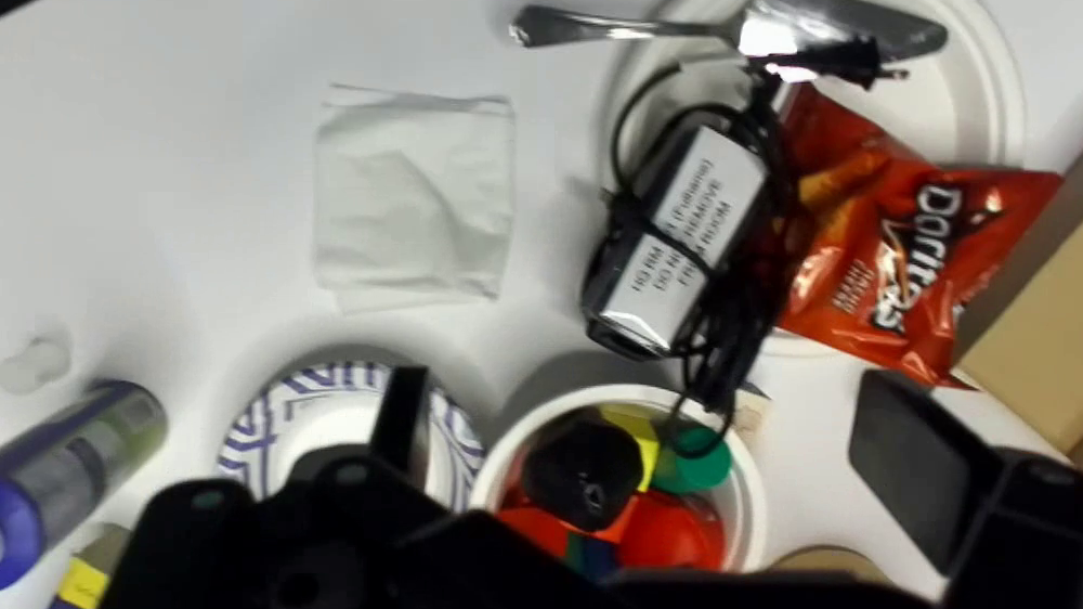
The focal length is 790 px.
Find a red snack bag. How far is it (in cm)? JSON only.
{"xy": [921, 224], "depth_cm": 39.7}
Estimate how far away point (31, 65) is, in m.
0.421
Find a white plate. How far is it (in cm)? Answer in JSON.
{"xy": [949, 111], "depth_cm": 43.4}
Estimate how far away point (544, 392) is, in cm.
45.7
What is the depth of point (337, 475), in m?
0.113
